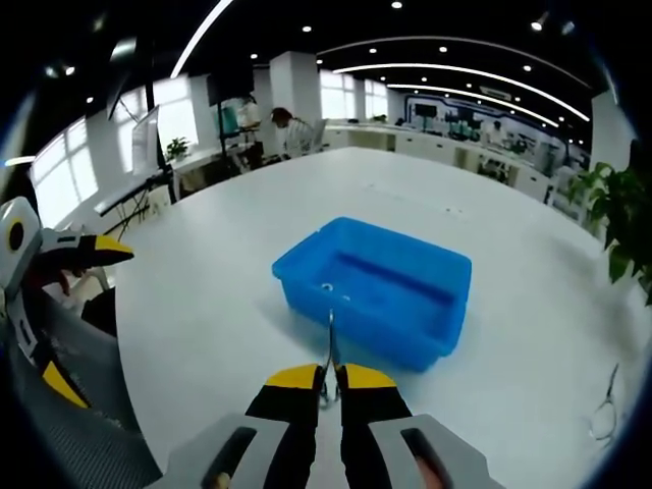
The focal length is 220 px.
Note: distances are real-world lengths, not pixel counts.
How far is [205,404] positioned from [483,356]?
258 millimetres

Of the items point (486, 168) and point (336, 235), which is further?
point (486, 168)

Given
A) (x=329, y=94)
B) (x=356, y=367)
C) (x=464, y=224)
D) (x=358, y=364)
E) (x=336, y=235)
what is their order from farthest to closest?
(x=329, y=94), (x=464, y=224), (x=336, y=235), (x=358, y=364), (x=356, y=367)

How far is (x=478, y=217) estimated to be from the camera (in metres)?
0.378

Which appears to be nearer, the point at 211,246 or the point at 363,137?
the point at 211,246

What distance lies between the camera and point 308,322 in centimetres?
20.6

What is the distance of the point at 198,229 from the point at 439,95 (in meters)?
6.592

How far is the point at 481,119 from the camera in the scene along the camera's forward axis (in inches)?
128.73

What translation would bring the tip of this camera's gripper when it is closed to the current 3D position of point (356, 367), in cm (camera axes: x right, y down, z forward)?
(1.0, -1.1, -3.0)

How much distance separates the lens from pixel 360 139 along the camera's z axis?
289.9 centimetres

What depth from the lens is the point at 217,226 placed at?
1.252 feet

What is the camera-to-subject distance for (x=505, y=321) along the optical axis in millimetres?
179

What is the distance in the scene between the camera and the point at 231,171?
1982 millimetres

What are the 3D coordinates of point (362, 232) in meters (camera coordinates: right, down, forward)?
(0.040, -0.035, 0.252)

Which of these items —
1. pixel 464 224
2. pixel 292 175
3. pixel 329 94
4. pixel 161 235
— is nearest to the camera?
pixel 464 224

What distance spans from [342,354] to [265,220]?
0.290 m

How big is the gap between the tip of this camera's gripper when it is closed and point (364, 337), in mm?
53

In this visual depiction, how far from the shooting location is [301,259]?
0.222 metres

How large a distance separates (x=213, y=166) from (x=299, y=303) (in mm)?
2563

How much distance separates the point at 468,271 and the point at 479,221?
0.910ft

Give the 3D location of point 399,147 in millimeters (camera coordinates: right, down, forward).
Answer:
(894, -1434, 2303)

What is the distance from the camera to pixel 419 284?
0.230 metres

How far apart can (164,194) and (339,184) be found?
48.9cm

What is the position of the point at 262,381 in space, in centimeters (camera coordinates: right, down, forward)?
(-5.5, 10.0, 15.6)

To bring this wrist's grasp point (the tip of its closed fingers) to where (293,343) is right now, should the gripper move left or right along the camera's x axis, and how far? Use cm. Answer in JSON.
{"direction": "left", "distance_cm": 3.5}

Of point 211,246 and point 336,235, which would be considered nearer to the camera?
point 336,235

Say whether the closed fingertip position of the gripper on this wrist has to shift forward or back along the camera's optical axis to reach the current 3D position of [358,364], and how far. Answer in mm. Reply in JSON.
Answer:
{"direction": "forward", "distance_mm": 43}
